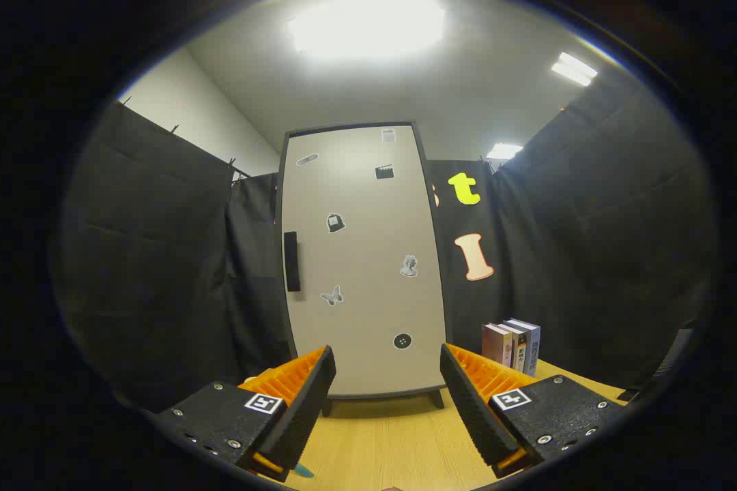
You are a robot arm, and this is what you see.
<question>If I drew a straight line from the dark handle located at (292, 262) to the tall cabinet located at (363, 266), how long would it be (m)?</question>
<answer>0.15 m.</answer>
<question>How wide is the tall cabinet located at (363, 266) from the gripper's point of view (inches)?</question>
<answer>13 in.</answer>
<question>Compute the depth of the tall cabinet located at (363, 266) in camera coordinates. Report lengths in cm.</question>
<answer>44 cm.</answer>
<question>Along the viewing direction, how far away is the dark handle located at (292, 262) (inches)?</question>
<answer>17 in.</answer>
